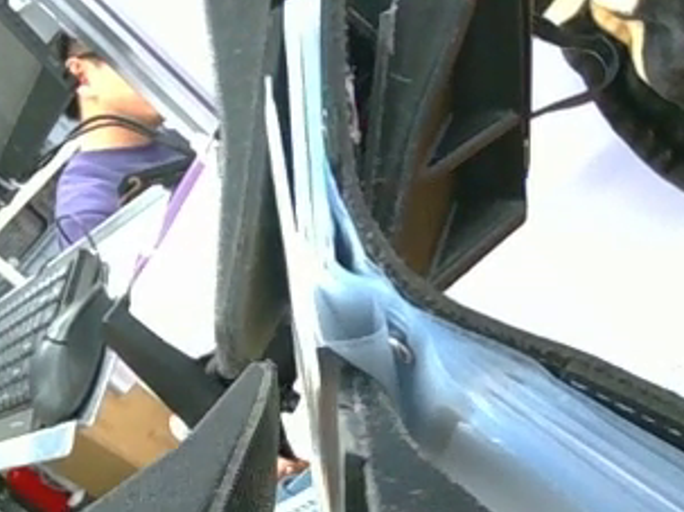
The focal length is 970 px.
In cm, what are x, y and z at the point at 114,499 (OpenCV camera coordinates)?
(-2.2, 2.3, 9.3)

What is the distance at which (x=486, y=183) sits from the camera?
22.1 centimetres

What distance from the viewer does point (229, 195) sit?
179 mm

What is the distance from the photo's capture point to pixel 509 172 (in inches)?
8.70

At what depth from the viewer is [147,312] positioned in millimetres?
539

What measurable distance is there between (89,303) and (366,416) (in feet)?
1.866

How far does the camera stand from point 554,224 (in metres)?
0.766

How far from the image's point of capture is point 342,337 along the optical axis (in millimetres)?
149

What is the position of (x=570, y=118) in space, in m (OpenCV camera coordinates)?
(0.167, -0.101, 0.712)

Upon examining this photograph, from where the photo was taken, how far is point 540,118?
27.99 inches

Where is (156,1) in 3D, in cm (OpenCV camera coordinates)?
(-13.7, -18.9, 72.3)

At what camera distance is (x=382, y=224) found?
0.572 ft

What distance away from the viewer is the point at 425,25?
0.610 feet
